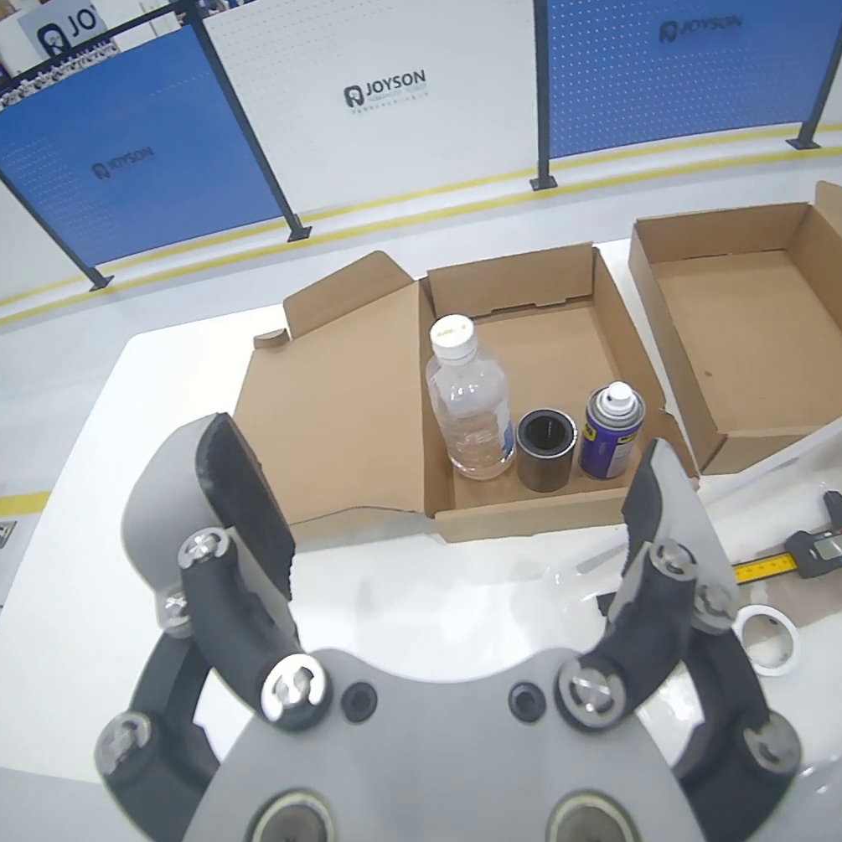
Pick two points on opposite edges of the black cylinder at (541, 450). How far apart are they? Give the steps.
Physical size ~ 4.6 cm
Endpoints: (517, 450), (574, 451)
Size in pixels = sqrt((574 - 517)**2 + (451 - 450)**2) = 57 px
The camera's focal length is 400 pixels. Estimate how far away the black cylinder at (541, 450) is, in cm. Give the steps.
Distance from the camera = focal length * physical size / size in pixels = 400 * 4.6 / 57 = 32.3 cm
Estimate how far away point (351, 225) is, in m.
2.336
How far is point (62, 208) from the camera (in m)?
2.240
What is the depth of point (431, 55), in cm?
178.8
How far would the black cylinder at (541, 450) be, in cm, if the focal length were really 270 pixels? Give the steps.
Distance from the camera = focal length * physical size / size in pixels = 270 * 4.6 / 57 = 21.8 cm
